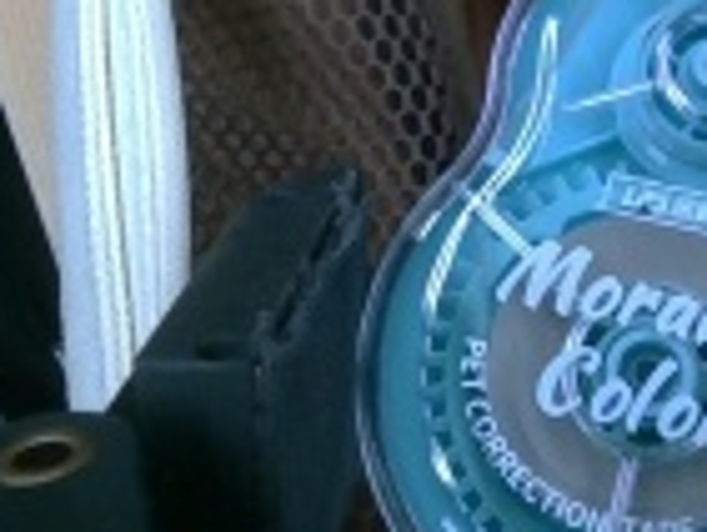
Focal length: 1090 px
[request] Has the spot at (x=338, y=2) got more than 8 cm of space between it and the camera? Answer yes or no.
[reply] yes
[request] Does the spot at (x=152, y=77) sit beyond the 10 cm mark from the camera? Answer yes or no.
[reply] yes
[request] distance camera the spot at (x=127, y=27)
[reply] 14.0 cm
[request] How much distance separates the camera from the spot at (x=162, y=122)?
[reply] 13.4 cm
